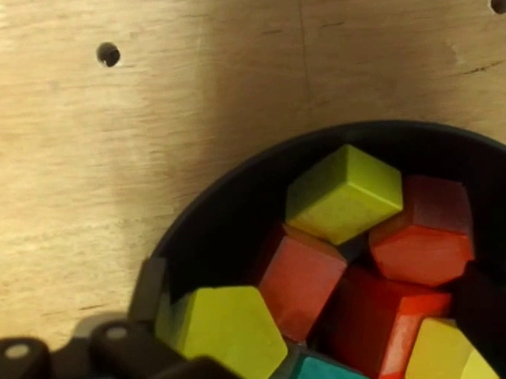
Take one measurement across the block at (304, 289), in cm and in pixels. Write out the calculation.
True size ≈ 2.7 cm
Opposite edges: (264, 271), (327, 300)
Size in pixels = sqrt((327 - 264)^2 + (300 - 271)^2) = 69 px
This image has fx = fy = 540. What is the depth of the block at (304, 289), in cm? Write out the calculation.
Distance from the camera = focal length * true size / size in pixels = 540 * 2.7 / 69 = 21.1 cm
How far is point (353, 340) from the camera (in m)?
0.215
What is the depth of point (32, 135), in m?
0.230
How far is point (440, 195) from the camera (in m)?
0.192
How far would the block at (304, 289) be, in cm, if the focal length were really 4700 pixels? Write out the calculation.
Distance from the camera = focal length * true size / size in pixels = 4700 * 2.7 / 69 = 183.9 cm
